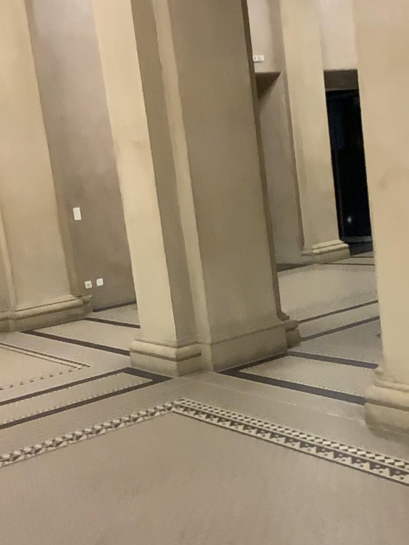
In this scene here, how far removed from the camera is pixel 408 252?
3.97 m

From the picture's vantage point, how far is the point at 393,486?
3.38m

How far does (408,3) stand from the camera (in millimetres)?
3737

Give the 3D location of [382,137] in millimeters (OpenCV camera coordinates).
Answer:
(873, -665, 3984)

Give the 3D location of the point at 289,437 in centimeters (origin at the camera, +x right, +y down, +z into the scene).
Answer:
(44, 85, 418)

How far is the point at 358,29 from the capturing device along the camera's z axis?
3.96 m

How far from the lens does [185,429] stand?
4.53 metres

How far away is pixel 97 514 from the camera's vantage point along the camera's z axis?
11.5 ft

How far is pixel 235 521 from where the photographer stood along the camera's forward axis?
10.6 ft

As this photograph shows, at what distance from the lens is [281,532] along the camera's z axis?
3.08 metres

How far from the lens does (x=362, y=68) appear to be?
158 inches
